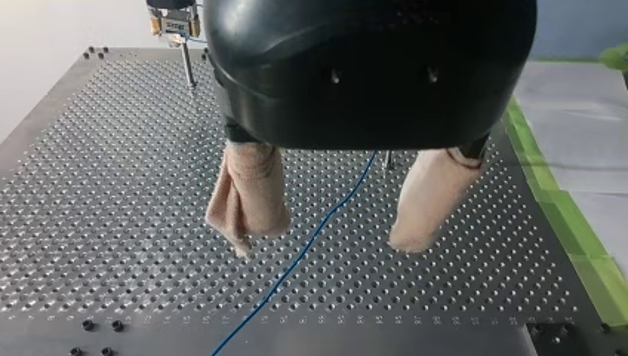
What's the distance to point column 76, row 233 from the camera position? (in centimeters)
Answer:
~55.5 cm
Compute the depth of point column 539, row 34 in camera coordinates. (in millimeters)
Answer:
~1038 mm
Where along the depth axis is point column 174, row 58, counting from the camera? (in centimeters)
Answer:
~92.7 cm
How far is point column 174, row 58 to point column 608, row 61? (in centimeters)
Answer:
~91.3 cm
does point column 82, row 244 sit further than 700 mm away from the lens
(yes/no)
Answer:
no
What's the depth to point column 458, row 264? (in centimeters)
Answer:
~52.6 cm
